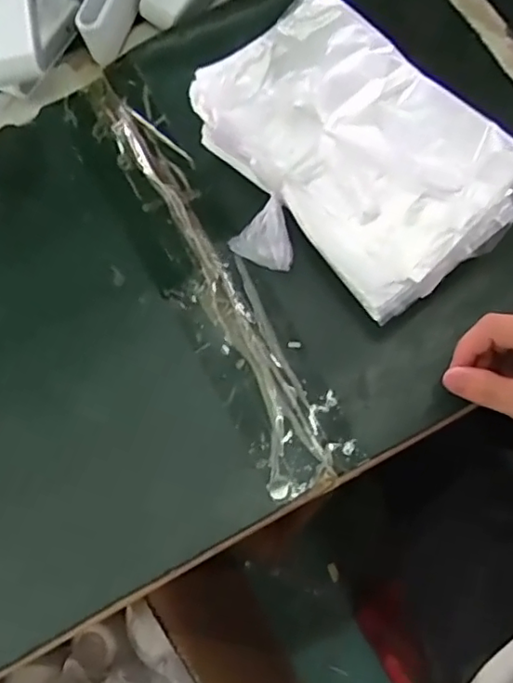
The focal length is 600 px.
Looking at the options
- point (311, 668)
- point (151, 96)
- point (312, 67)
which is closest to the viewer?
point (312, 67)

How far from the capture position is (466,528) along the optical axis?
0.575 metres

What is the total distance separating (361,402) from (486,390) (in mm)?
93

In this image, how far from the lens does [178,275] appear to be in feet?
1.627

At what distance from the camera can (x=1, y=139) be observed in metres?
0.550

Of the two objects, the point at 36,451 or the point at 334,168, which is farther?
the point at 36,451

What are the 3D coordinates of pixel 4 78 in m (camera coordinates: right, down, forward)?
(-0.205, -0.212, 0.540)

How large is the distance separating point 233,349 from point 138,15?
0.329m

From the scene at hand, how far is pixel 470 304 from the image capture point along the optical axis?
77.5 centimetres

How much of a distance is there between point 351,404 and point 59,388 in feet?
0.799

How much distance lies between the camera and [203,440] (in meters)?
0.538

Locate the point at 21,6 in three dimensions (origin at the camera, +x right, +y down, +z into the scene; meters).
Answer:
(-0.189, -0.270, 0.542)

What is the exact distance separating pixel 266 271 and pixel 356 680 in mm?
873

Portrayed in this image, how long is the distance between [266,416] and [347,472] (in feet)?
0.240

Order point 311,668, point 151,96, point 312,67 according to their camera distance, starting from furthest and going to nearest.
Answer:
1. point 311,668
2. point 151,96
3. point 312,67

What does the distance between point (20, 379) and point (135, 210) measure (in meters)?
0.167

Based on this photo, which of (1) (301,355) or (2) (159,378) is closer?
(1) (301,355)

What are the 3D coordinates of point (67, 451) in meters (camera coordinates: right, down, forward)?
(-0.160, 0.097, 0.525)

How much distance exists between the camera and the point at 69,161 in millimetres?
542

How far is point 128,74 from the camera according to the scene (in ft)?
1.805

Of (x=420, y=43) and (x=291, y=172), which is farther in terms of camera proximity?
(x=420, y=43)

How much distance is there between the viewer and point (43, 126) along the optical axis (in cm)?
56.1

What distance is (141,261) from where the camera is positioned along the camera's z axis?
0.504m
